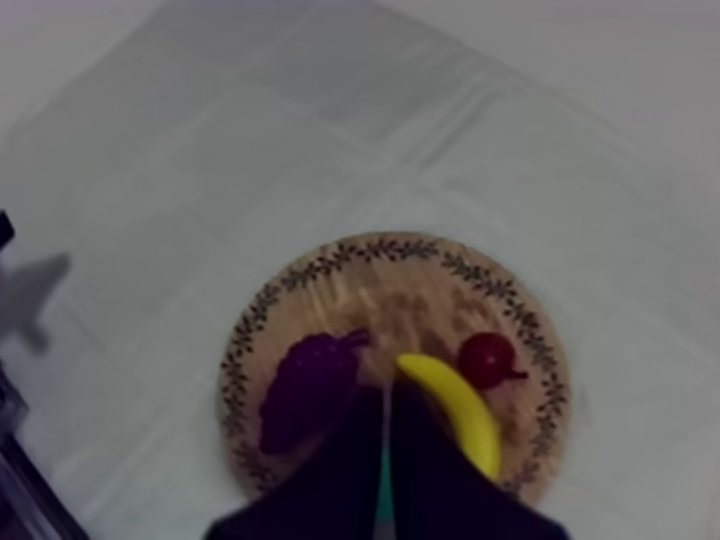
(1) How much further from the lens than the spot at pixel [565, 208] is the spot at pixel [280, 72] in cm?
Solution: About 11.6 centimetres.
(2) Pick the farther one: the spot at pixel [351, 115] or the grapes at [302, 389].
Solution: The spot at pixel [351, 115] is more distant.
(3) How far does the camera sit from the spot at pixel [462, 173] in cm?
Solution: 55.0 centimetres, roughly.
